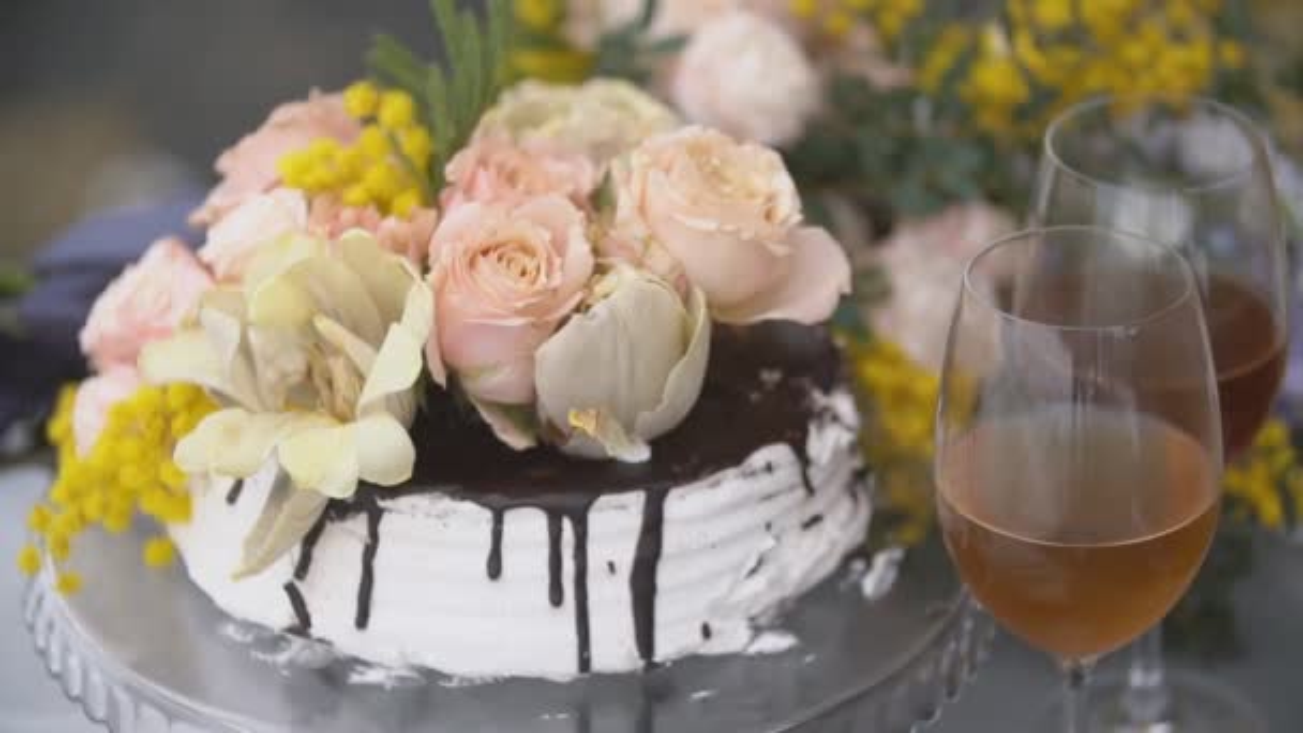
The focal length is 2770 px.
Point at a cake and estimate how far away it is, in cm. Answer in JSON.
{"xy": [571, 532], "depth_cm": 80.7}
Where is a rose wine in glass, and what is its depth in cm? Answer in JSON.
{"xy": [1104, 530], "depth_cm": 78.0}
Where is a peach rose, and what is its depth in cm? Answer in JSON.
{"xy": [729, 226], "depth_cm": 81.3}
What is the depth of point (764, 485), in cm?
82.8
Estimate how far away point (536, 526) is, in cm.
80.6
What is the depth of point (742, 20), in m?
1.05
